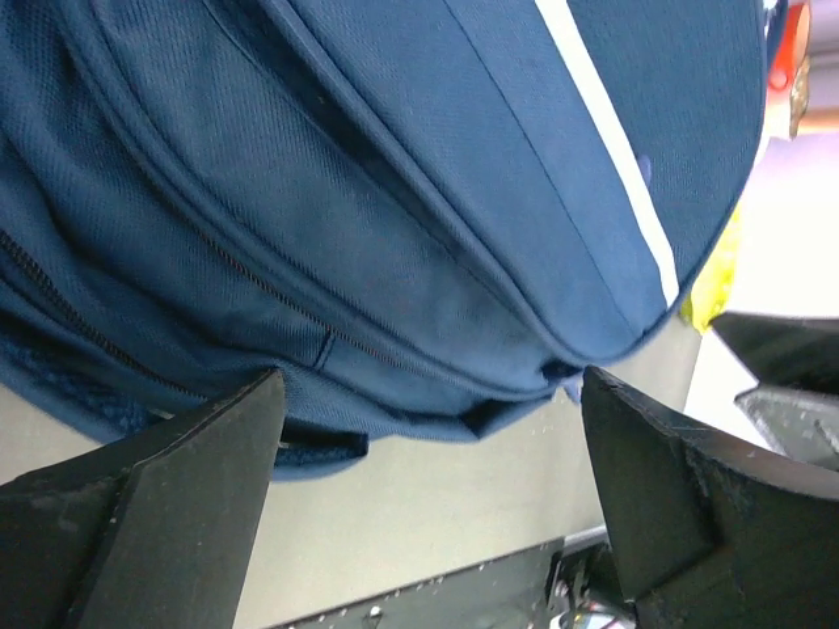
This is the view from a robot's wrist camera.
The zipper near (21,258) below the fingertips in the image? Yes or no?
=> No.
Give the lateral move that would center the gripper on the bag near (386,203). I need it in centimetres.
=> About 1.1 cm left, I think.
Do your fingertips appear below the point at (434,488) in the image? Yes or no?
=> No.
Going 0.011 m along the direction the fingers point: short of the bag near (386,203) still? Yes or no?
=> yes
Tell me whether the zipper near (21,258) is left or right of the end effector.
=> Looks like left.
